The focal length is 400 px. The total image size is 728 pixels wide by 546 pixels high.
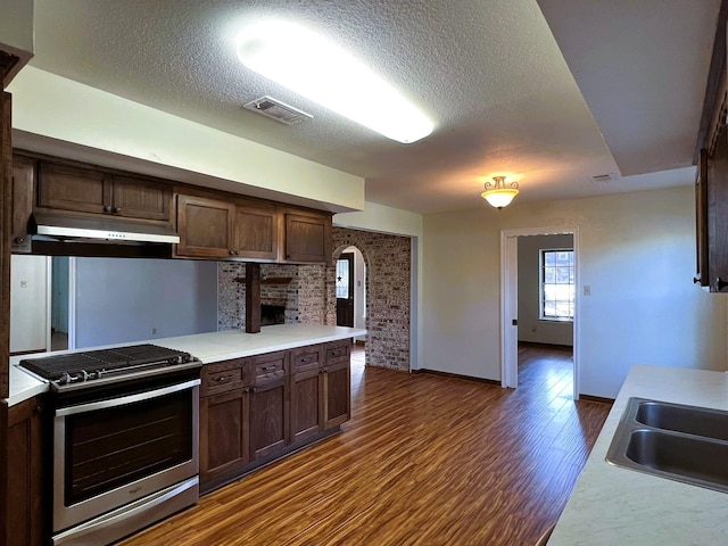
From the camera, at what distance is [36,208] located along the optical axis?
2.05m

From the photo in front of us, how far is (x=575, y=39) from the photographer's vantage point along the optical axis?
119cm

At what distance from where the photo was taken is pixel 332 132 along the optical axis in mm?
2580

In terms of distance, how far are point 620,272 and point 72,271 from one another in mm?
7643

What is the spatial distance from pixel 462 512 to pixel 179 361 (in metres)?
1.99

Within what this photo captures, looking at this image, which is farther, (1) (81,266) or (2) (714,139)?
(1) (81,266)

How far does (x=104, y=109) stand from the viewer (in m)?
2.06

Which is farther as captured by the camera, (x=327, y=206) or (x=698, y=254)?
(x=327, y=206)

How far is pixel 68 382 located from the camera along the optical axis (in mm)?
1999

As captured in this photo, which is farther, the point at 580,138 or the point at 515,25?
the point at 580,138

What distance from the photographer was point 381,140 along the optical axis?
2.71m

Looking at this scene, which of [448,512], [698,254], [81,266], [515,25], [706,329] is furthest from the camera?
[81,266]

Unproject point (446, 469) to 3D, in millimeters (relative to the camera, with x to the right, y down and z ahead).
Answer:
(628, 1495, 3045)

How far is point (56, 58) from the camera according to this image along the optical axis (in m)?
1.75

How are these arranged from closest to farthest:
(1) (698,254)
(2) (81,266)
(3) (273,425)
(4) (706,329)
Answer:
1. (1) (698,254)
2. (3) (273,425)
3. (4) (706,329)
4. (2) (81,266)

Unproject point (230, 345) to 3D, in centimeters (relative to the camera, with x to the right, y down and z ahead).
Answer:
(-101, 54, 301)

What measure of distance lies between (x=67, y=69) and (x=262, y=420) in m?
2.42

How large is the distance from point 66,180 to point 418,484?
2.90 m

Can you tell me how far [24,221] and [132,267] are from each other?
206 inches

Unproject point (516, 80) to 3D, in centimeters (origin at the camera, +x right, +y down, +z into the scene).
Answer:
(73, -91, 189)

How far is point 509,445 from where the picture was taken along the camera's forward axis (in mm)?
3490

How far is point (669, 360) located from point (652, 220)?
1510 mm

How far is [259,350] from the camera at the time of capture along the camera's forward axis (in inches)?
116
